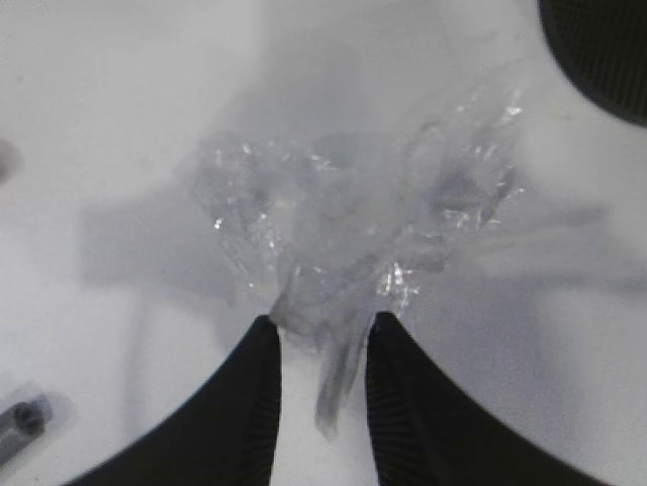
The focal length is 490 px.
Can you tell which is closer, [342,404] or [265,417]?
[265,417]

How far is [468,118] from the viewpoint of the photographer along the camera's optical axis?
14.4cm

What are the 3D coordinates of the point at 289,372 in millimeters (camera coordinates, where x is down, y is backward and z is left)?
(43, -146, 10)

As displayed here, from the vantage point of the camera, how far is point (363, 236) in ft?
0.471

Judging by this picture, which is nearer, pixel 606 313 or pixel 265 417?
pixel 265 417

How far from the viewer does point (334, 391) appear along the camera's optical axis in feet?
0.477

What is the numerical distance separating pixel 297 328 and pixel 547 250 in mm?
75

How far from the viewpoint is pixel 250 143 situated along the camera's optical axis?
0.477ft

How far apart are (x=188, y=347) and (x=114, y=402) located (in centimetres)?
2.7

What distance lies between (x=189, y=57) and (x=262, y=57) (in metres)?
0.021

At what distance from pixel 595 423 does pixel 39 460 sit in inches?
6.43

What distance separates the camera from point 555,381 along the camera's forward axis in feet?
0.473

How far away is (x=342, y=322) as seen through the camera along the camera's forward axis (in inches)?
5.64

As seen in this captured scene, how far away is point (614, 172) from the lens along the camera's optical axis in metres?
0.143

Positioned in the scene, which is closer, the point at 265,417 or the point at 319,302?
the point at 265,417

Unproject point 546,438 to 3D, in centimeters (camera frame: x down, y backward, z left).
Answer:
(6.2, -14.4, -6.4)

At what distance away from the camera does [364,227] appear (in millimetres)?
144

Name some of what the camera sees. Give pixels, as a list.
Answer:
- crumpled clear plastic sheet [354,213]
